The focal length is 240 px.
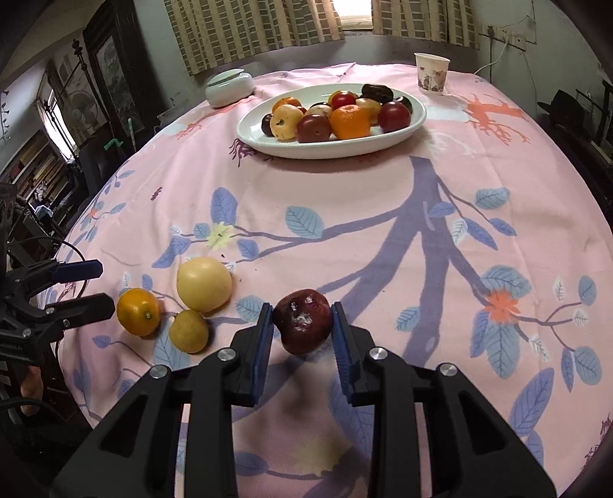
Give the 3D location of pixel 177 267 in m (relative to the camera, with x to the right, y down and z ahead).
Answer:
(-0.112, 0.015, 0.188)

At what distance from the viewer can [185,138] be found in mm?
416

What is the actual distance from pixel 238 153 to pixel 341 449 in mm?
329

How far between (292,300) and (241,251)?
8.8 cm

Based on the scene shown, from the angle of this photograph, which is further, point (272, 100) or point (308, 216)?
point (272, 100)

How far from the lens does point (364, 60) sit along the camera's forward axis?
83.6 cm

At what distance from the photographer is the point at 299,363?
4.86 inches

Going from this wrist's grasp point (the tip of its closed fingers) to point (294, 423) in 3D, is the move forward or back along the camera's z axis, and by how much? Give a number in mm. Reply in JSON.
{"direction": "back", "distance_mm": 28}

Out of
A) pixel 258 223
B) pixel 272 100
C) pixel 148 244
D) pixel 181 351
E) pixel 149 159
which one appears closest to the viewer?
pixel 181 351

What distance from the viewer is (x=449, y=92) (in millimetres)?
328

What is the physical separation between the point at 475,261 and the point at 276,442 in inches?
6.65

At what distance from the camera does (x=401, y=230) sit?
0.17 m

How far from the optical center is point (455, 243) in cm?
14.6

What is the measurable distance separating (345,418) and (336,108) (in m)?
0.30

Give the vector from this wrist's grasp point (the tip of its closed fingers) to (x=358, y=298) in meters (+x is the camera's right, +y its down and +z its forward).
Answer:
(0.033, -0.007, 0.013)

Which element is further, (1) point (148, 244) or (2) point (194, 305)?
(1) point (148, 244)

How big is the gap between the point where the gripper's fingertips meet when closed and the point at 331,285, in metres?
0.03

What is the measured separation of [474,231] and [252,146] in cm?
23.2

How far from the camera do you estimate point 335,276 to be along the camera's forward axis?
0.508 feet

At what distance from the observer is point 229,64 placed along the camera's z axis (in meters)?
1.00

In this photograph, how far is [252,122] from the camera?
308 millimetres

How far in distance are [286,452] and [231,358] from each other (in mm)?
71

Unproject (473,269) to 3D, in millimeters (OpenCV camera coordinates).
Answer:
(116, 13, 130)

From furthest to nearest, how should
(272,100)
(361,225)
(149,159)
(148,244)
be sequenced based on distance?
(149,159), (272,100), (148,244), (361,225)

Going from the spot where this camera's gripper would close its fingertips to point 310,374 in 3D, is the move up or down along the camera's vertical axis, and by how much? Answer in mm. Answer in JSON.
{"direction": "down", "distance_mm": 33}

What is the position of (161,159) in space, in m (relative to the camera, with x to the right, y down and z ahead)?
(-0.275, -0.176, 0.374)

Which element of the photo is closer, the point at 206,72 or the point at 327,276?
the point at 327,276
